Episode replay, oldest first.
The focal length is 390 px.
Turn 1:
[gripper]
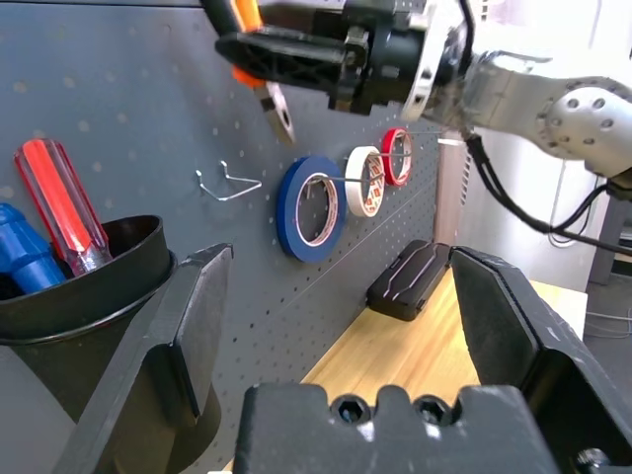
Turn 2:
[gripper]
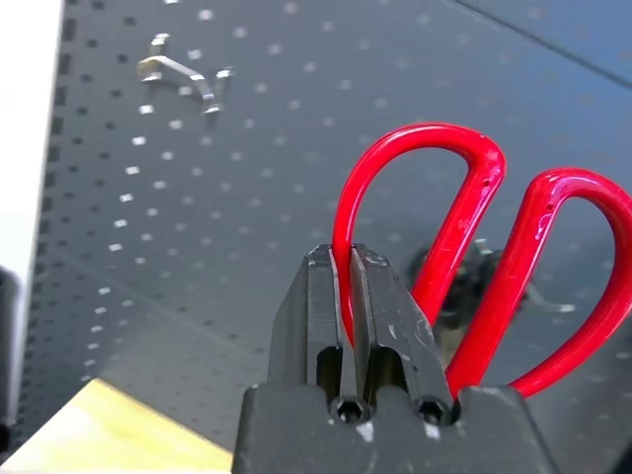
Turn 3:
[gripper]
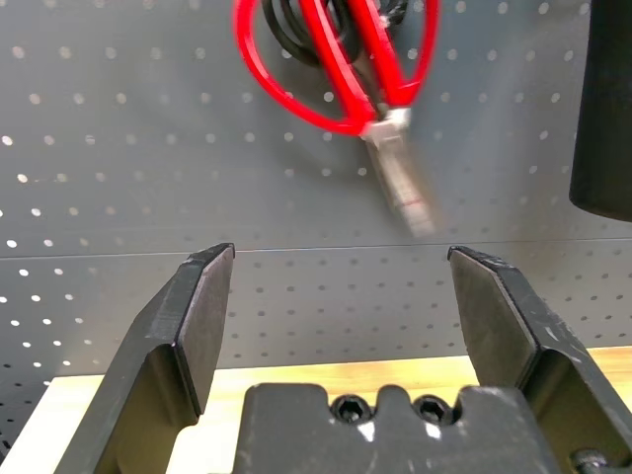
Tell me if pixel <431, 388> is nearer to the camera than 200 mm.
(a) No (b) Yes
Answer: (a) No
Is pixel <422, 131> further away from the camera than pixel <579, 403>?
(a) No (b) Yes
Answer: (b) Yes
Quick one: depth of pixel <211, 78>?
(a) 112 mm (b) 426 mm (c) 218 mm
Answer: (c) 218 mm
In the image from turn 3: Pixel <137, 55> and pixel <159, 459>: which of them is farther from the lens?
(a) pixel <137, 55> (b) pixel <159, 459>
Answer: (a) pixel <137, 55>
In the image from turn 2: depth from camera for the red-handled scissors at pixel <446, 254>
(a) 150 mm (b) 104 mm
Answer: (b) 104 mm
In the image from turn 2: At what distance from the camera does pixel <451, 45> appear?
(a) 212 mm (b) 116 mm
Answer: (a) 212 mm
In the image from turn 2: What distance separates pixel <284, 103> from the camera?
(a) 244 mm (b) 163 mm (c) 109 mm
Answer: (a) 244 mm
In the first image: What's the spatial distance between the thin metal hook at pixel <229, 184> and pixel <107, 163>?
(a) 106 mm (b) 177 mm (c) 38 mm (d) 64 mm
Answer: (a) 106 mm
